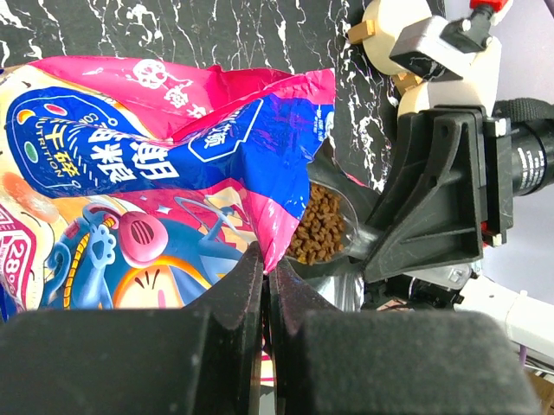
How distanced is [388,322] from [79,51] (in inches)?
16.96

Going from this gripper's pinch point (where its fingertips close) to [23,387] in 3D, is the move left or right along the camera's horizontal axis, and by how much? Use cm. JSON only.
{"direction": "left", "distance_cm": 1.9}

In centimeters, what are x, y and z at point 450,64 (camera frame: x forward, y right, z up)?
(21.0, 11.3, 9.2)

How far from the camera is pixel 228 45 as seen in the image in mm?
440

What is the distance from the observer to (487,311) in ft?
1.469

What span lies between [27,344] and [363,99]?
59.1 centimetres

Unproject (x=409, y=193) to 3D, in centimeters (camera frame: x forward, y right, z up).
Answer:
(25.7, 10.6, 1.3)

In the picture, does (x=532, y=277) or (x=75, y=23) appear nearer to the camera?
(x=75, y=23)

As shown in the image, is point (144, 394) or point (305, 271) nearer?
point (144, 394)

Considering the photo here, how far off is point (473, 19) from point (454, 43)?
1.5 centimetres

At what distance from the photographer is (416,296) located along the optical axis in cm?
53.6

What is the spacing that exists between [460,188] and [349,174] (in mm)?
339

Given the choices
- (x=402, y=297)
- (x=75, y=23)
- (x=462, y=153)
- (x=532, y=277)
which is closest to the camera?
(x=462, y=153)

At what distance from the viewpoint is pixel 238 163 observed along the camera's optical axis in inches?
5.08

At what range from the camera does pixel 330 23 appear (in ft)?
1.693

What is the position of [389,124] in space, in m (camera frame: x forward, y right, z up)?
(0.595, 0.210, 0.151)

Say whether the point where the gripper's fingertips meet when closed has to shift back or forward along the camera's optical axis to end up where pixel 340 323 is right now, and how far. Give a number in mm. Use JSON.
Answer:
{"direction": "back", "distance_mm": 117}

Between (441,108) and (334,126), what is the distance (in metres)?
0.308

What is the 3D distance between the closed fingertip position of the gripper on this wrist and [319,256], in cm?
10.1

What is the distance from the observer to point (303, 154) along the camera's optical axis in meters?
0.135

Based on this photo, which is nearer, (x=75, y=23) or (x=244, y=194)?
(x=244, y=194)

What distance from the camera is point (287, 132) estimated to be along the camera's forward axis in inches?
5.51

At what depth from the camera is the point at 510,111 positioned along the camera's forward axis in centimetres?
22.9

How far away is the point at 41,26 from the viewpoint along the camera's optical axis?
13.40 inches

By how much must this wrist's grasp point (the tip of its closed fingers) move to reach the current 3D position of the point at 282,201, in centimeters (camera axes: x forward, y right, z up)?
(-3.1, 0.6, 2.1)

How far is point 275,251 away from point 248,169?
3.2 centimetres

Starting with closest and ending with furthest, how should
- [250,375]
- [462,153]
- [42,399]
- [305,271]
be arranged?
[42,399], [250,375], [462,153], [305,271]
